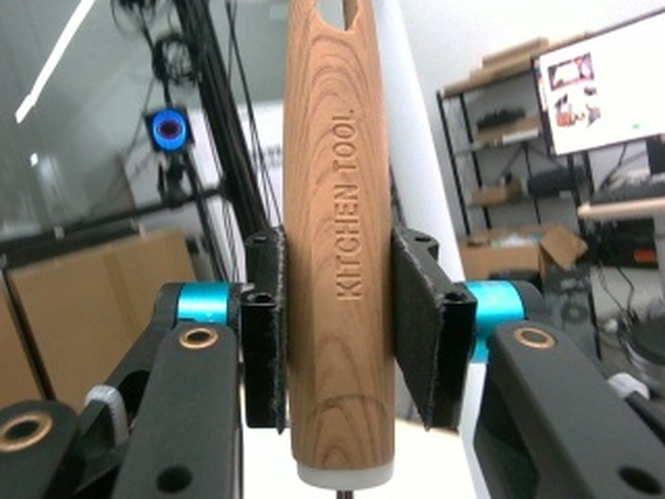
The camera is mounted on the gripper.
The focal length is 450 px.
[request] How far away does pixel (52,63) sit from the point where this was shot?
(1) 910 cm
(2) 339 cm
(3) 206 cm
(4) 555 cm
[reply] (3)
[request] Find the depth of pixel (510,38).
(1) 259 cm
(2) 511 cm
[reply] (1)
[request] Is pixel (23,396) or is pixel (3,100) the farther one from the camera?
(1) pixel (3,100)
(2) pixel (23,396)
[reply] (1)
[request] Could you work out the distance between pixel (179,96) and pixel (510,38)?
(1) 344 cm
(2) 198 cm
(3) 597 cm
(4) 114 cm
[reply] (2)
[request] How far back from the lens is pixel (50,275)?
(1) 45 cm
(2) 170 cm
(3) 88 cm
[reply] (2)
